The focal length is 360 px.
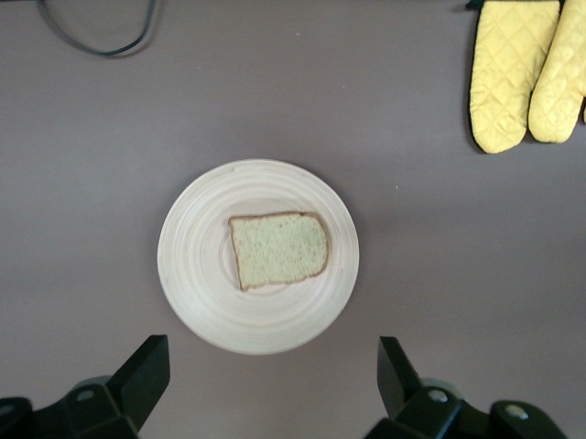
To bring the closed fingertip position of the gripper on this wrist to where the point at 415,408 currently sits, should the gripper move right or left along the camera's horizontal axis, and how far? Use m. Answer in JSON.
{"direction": "right", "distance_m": 0.044}

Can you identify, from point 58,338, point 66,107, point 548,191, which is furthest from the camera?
point 548,191

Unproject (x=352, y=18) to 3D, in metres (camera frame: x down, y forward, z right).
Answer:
(-0.310, 0.533, 0.085)

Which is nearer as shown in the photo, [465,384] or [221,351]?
[221,351]

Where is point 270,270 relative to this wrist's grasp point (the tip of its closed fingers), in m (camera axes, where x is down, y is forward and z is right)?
(0.011, 0.389, -0.029)

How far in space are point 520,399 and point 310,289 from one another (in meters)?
0.470

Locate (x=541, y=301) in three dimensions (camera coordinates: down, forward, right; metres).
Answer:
(0.142, 0.640, 0.448)

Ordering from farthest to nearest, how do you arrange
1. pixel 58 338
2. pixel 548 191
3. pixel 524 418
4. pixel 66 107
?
pixel 548 191, pixel 58 338, pixel 66 107, pixel 524 418

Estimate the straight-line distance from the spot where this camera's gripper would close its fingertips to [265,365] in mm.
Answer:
471

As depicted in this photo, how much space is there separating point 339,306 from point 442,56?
432 mm

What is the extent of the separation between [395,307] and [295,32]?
1.548 feet

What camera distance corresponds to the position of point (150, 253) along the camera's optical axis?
0.547 metres

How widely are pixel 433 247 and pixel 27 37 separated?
68.1 cm

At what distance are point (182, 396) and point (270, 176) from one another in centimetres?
39.3

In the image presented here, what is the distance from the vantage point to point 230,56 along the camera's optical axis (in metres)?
0.519

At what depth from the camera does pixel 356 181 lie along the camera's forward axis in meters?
0.573

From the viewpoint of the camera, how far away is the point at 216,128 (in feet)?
1.747

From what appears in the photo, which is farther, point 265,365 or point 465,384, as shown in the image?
point 465,384

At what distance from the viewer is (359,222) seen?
23.05 inches

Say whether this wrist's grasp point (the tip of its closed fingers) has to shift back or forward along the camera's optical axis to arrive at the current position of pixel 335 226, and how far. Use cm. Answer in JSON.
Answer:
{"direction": "forward", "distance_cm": 39.3}

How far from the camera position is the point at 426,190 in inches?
23.14

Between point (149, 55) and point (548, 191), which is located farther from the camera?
point (548, 191)

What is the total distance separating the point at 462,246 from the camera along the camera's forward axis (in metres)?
0.608

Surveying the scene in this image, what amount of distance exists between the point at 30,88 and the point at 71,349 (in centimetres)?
39.2

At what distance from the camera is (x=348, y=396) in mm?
622

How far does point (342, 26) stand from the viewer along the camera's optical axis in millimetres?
533

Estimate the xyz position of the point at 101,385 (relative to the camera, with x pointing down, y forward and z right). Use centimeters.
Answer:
(5.3, 11.4, -6.3)
